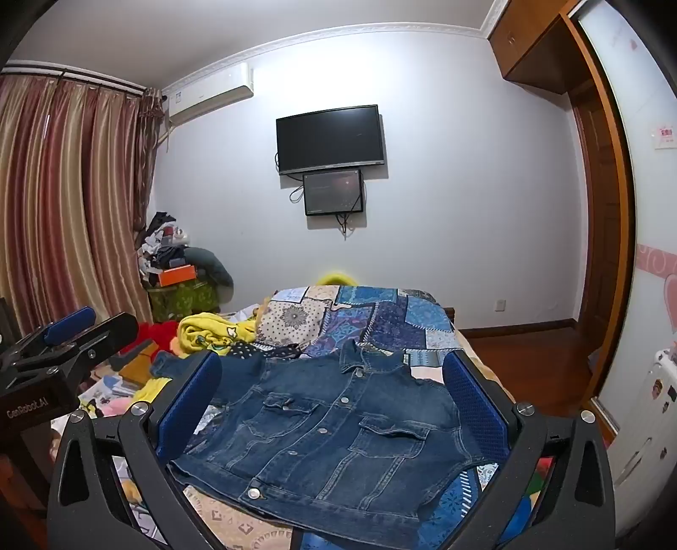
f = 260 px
Question: Which of the spot at pixel (x=251, y=114) and the spot at pixel (x=502, y=376) is at the front, depth-wise? Tell me briefly.
Answer: Should be the spot at pixel (x=502, y=376).

Question: How far into the scene is the spot at pixel (x=487, y=443), counting from the camera? Tell me briefly.
Answer: That's 0.07 meters.

Question: What depth does the camera see the spot at pixel (x=527, y=341) at? Tell me briefly.
Answer: 1.57 meters, roughly.

